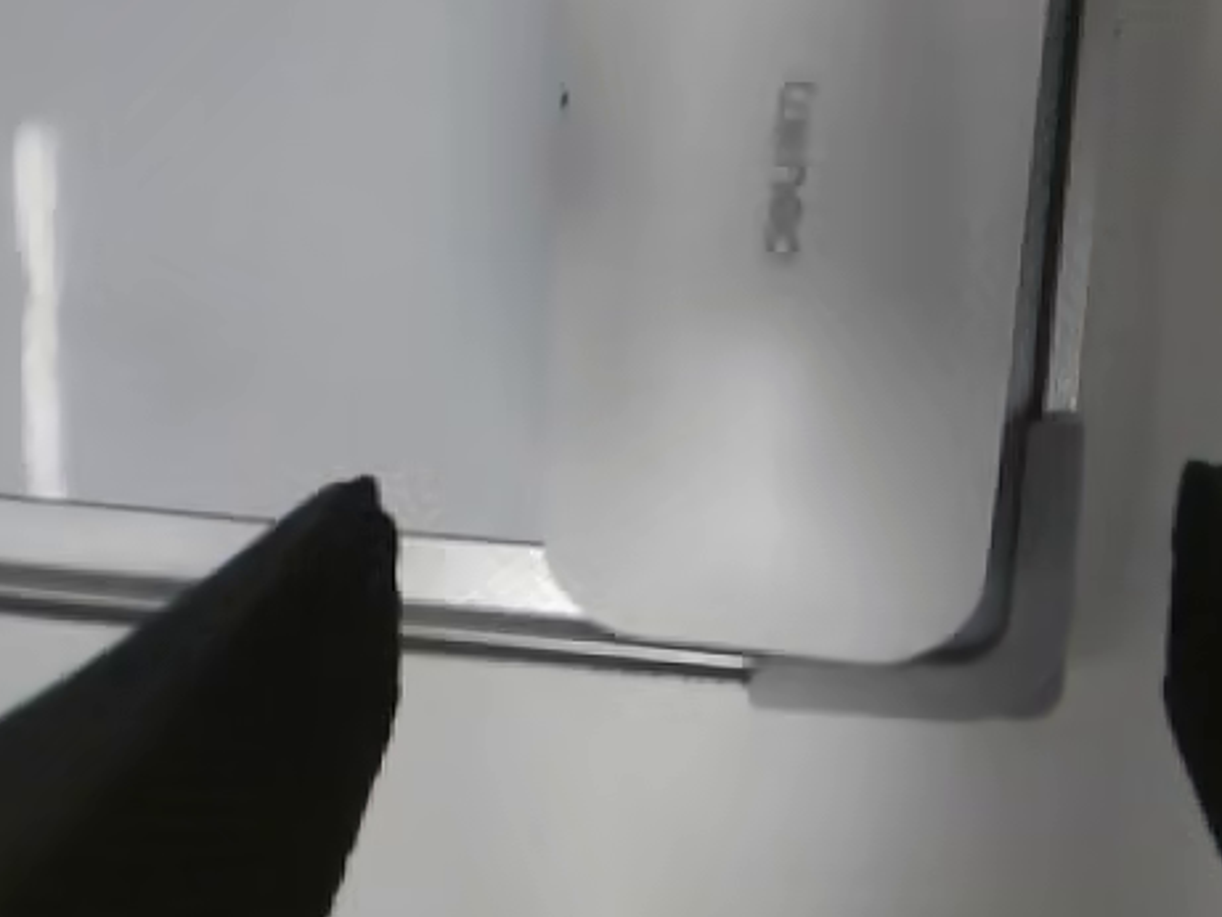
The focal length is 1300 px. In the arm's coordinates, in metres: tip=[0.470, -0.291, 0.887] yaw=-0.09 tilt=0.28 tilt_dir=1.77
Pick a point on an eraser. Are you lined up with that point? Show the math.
Eraser: pixel (801, 181)
Going straight down, the gripper lands at: (806, 399)
Error right in the image ≈ -0.001 m
Error up in the image ≈ 0.031 m
Image right, in the arm's axes = (cos(yaw), sin(yaw)) = (cos(-0.09), sin(-0.09)) = (0.996, -0.090)
Image up, in the arm's axes = (-sin(yaw), cos(yaw)) = (0.090, 0.996)
Move = error right * image right + error up * image up = -0.001 * (0.996, -0.090) + 0.031 * (0.090, 0.996) = (0.002, 0.031) m
Target = tip + move = (0.470, -0.291) + (0.002, 0.031) = (0.472, -0.260) m
Distance to move = sqrt(0.002^2 + 0.031^2) = 0.031 m
Lined up (within 0.02 m)? 0.031 >= 0.02, so no
